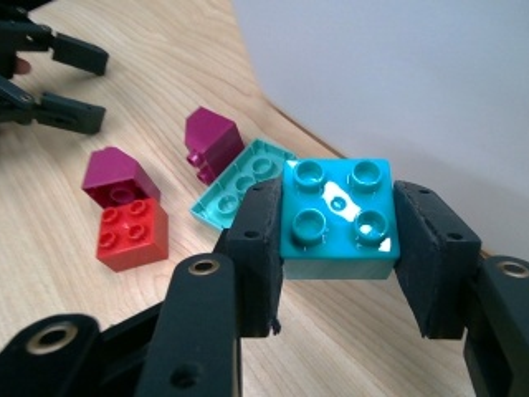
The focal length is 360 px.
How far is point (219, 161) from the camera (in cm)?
21.8
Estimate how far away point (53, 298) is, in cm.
19.8
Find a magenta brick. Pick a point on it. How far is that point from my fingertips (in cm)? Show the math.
Where the fingertips would meet: at (336, 219), depth ≈ 11.2 cm
Magenta brick: at (118, 184), depth ≈ 20.8 cm
Ahead = object depth - fingertip depth = 20.8 - 11.2 = 9.6 cm
Right of the fingertips ≈ -11.9 cm
Down from the fingertips ≈ -1.5 cm
Total distance = √(ahead² + right² + down²) = √(9.6² + (-11.9)² + (-1.5)²) = 15.4 cm
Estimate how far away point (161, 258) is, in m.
0.20
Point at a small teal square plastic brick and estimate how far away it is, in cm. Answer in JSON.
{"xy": [339, 239], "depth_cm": 9.9}
